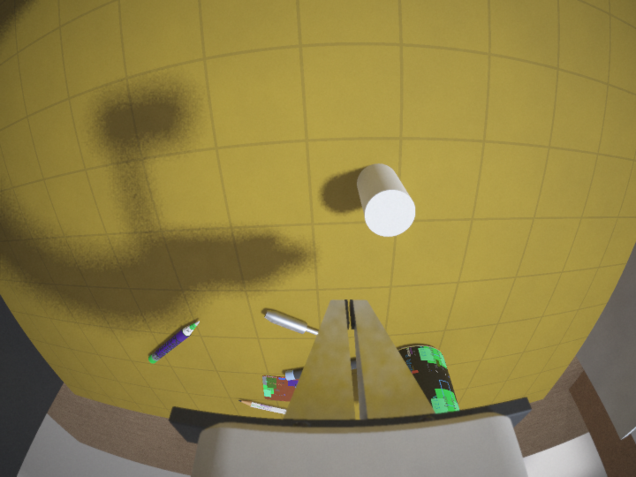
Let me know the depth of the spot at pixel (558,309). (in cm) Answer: 26.4 cm.
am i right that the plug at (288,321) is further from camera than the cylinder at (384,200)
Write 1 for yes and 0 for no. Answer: 1
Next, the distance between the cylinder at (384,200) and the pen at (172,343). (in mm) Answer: 250 mm.
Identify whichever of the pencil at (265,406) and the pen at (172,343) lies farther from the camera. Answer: The pencil.
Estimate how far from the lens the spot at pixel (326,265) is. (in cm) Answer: 23.7 cm.
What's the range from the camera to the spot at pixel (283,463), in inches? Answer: 2.4 in.
